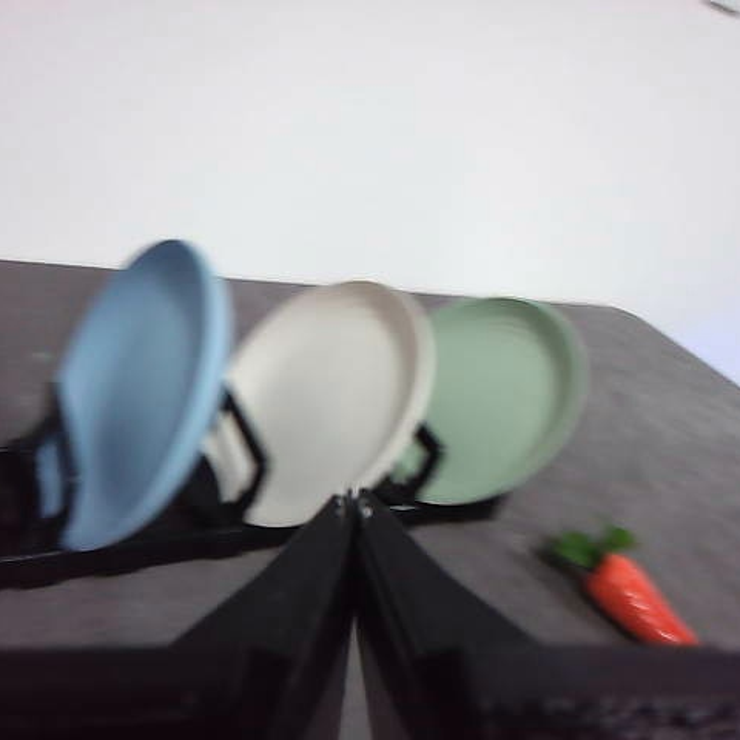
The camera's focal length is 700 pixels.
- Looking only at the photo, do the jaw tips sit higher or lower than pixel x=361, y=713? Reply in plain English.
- The jaw tips are higher in the photo.
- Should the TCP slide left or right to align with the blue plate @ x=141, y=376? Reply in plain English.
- To bring the tool in line with the blue plate, nudge it left.
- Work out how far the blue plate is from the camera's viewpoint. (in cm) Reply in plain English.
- The distance between the lens and the blue plate is 47.0 centimeters.
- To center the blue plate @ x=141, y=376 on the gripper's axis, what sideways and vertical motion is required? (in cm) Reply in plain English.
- In the gripper's frame, pointing the fingers straight at the blue plate @ x=141, y=376 calls for a shift of 14.1 centimeters to the left and 9.7 centimeters down.
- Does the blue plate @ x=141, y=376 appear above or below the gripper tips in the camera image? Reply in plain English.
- The blue plate @ x=141, y=376 appears above the gripper tips in the camera image.
